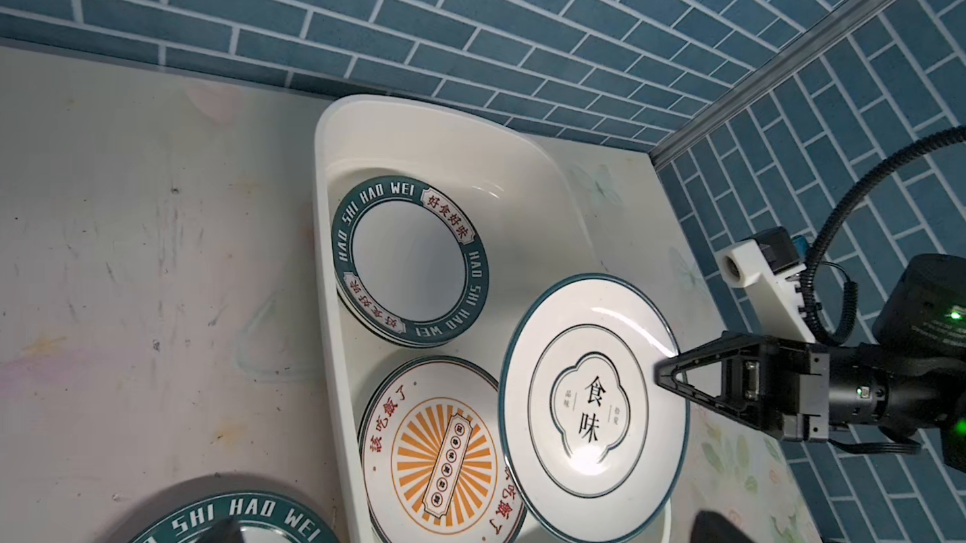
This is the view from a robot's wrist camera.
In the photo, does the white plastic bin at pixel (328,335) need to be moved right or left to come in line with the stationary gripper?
right
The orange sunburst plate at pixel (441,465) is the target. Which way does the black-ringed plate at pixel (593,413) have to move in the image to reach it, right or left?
left
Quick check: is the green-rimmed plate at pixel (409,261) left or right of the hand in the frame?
left
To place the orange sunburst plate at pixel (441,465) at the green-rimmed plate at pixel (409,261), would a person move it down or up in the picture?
up
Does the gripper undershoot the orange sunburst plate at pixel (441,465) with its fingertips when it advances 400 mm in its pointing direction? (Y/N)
N.
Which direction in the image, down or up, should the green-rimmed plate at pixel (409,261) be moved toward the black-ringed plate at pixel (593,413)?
down
